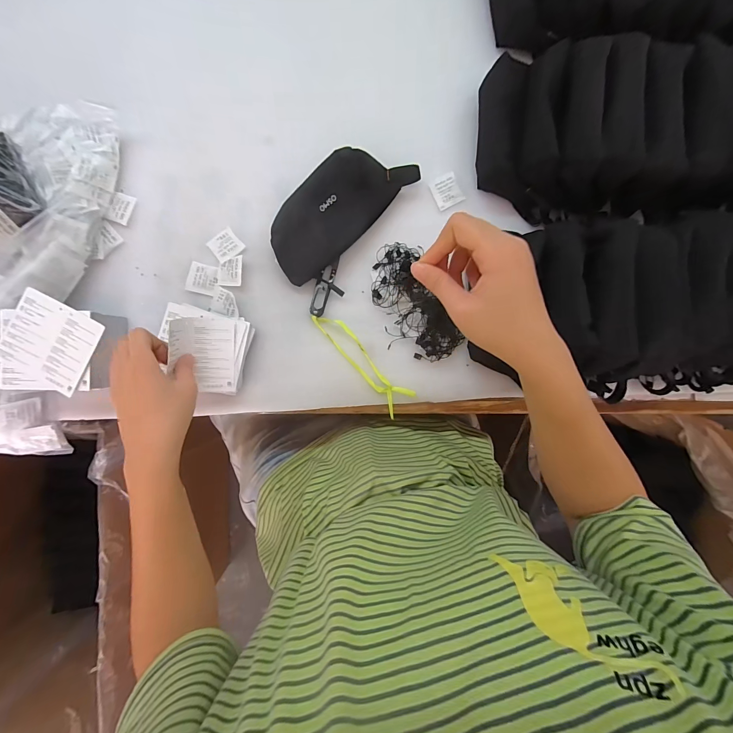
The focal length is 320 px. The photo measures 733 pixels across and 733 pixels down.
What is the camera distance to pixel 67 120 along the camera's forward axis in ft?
1.345

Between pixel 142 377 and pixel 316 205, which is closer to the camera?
pixel 142 377

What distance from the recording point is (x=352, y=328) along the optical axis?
1.433ft

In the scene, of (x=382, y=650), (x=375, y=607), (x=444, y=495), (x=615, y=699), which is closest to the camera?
(x=615, y=699)

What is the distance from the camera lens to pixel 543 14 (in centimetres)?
43.0

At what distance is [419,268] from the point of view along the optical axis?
0.860 ft

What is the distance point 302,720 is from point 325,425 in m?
0.357

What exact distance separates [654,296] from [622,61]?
285mm

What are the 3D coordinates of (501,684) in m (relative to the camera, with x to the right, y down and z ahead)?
(0.075, 0.176, 0.180)

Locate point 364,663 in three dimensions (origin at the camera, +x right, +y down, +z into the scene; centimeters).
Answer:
(-0.1, 18.0, 19.7)

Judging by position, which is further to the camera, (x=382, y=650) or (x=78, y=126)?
(x=78, y=126)

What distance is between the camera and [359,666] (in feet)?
0.639

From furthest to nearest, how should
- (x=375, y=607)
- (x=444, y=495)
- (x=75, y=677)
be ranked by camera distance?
(x=75, y=677) → (x=444, y=495) → (x=375, y=607)

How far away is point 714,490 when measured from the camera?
2.083 feet

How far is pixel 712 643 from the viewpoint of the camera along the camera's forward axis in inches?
7.09

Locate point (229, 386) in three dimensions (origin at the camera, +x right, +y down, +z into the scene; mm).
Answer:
(-174, 26, 412)

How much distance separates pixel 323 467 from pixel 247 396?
0.449 feet

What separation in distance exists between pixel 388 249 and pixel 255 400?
267mm

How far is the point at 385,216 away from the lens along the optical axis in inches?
17.54

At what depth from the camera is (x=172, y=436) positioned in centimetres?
30.8

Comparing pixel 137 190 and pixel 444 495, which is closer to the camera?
pixel 444 495

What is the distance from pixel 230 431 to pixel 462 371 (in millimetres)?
412

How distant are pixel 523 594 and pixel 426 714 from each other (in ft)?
0.294
